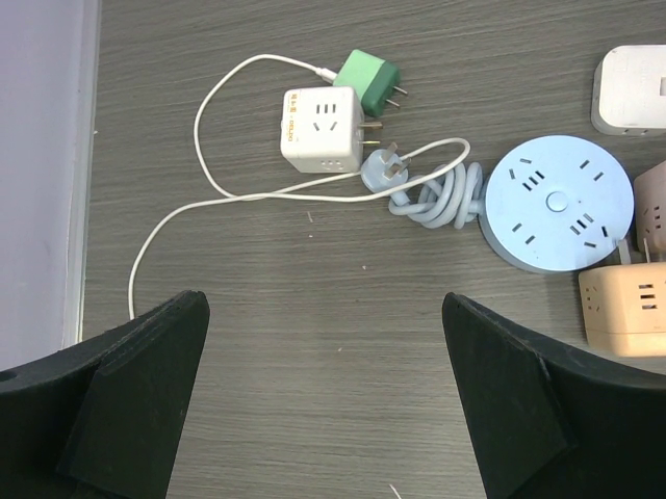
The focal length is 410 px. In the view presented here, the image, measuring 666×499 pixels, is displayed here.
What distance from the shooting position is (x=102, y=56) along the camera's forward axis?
1.452ft

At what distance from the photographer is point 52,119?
463 millimetres

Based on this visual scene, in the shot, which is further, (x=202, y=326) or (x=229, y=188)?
(x=229, y=188)

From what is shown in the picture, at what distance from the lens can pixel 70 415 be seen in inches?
2.80

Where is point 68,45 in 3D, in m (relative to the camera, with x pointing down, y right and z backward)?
(-0.249, -0.320, -0.487)

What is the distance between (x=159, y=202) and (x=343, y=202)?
187 millimetres

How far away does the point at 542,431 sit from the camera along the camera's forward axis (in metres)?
0.080

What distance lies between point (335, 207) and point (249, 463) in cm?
23.6

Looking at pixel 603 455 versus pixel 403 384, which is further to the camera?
pixel 403 384

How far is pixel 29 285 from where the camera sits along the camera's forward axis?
0.431 metres

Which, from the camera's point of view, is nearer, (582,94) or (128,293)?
(582,94)

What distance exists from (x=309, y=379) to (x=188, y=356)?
0.234 metres

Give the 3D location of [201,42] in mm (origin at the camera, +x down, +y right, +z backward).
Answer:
(-215, -136, -414)

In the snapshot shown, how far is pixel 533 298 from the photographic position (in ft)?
1.035

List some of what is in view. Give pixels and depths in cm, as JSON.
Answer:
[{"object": "blue round socket", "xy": [557, 203], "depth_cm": 29.0}]

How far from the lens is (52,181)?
1.506 feet

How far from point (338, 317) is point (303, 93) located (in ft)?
0.608

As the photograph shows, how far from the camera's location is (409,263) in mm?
341
